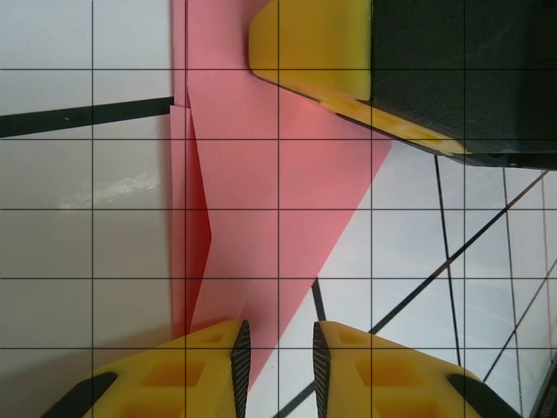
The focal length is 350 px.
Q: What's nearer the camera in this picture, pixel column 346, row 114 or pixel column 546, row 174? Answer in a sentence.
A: Pixel column 346, row 114 is closest.
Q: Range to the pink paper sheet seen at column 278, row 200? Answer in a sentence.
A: I'd say 10.9 centimetres.
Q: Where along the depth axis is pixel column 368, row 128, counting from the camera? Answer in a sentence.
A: I'd say 13.3 centimetres.
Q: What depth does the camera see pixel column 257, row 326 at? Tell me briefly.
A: 10.4 centimetres.
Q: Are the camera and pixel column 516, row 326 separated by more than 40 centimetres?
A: nope
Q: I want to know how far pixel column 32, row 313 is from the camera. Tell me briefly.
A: 6.8 centimetres or so.
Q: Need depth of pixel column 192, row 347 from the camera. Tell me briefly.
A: Around 7.4 centimetres.
